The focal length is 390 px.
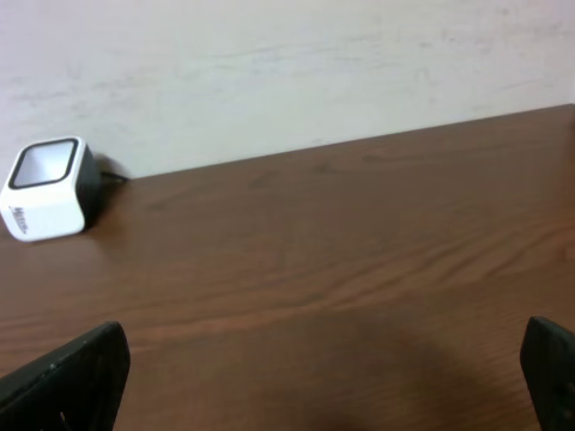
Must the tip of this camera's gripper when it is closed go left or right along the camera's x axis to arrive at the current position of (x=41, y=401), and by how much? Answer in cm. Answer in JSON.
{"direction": "left", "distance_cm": 5.0}

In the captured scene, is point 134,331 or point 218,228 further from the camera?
point 218,228

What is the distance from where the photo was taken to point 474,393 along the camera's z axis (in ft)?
0.782

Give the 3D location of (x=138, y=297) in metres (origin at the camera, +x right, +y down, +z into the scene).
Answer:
(-0.138, 0.076, 0.374)

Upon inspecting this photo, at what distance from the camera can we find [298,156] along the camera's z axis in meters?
0.578

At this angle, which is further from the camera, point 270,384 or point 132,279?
point 132,279

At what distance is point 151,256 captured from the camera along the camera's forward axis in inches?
16.79

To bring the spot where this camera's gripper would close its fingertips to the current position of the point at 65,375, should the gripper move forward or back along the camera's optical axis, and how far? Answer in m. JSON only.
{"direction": "back", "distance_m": 0.019}

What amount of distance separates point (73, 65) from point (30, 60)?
4.9 cm

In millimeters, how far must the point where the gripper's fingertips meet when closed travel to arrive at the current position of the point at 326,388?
186

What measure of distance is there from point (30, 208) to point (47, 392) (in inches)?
18.21

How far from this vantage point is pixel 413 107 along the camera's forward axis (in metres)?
0.572

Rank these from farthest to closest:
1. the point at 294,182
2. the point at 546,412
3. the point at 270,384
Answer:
the point at 294,182, the point at 270,384, the point at 546,412

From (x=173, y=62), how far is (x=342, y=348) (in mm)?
421

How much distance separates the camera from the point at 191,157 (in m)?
0.587

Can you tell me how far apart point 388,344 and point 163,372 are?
0.169m

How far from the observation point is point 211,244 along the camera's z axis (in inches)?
16.74

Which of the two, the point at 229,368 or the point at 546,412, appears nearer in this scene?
the point at 546,412

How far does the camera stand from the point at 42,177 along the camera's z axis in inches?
19.21

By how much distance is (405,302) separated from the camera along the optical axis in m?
0.311

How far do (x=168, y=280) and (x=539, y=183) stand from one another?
16.33 inches

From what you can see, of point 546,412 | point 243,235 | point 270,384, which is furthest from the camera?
point 243,235

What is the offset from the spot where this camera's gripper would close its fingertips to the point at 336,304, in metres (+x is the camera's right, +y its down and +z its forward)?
(0.033, 0.040, 0.228)

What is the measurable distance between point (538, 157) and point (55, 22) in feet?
2.019

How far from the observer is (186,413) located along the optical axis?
266 mm

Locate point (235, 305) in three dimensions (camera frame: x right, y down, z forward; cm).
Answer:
(-4.4, 7.8, 34.2)

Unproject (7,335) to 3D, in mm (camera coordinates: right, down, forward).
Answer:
(-246, 106, 362)
